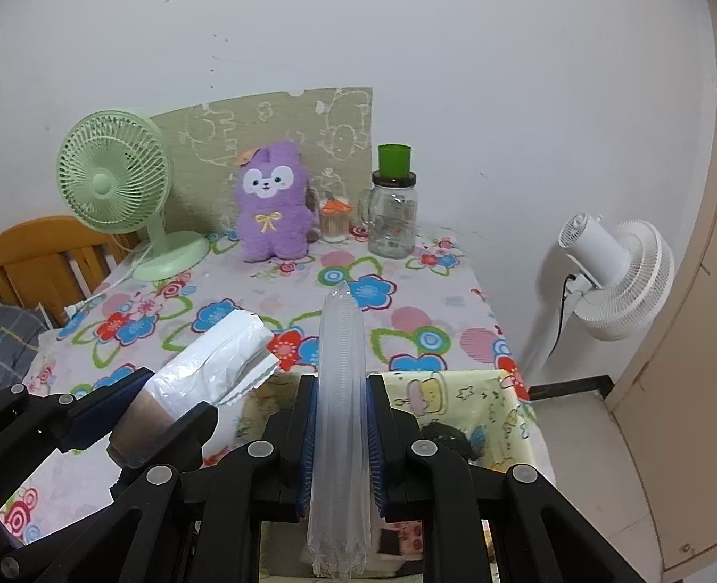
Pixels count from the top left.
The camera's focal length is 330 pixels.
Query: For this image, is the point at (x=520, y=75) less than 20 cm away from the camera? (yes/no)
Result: No
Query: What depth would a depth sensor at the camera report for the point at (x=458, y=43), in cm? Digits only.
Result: 46
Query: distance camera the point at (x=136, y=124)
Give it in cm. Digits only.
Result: 35
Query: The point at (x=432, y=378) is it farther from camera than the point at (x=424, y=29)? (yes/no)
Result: No
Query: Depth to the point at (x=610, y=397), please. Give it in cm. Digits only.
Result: 103
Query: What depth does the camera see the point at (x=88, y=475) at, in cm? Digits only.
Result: 22
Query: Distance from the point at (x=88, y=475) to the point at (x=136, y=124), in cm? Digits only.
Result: 46
